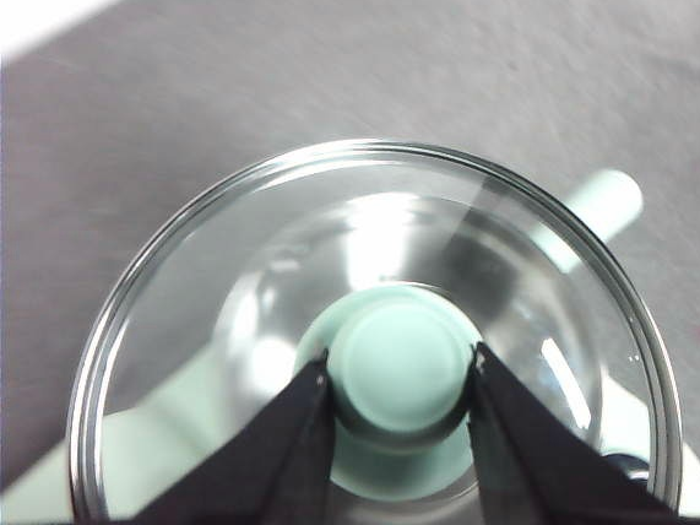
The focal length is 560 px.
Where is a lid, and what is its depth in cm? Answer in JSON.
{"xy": [385, 254], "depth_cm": 19.2}
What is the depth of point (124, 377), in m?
0.153
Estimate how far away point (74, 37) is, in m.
0.456
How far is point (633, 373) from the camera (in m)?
0.160
